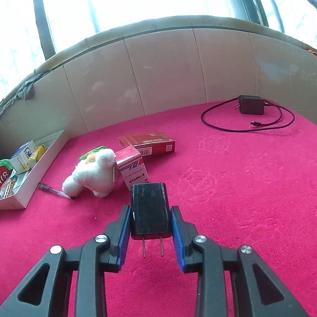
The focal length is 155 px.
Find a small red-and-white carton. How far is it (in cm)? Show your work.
Pixel: (133, 166)
Edge pixels: (119, 171), (142, 160)
Size in the image = sqrt((142 - 119)**2 + (171 - 160)**2) = 25 px
True size ~ 3.3 cm
Distance = focal length * true size / size in the image = 155 * 3.3 / 25 = 20.5 cm
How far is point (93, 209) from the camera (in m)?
0.205
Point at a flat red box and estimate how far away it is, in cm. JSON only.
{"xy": [147, 144], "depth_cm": 23.7}
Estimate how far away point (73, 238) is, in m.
0.171
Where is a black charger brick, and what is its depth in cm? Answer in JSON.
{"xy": [251, 104], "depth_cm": 29.5}
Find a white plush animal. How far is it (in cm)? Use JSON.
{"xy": [93, 175], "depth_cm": 18.5}
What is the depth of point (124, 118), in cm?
45.5
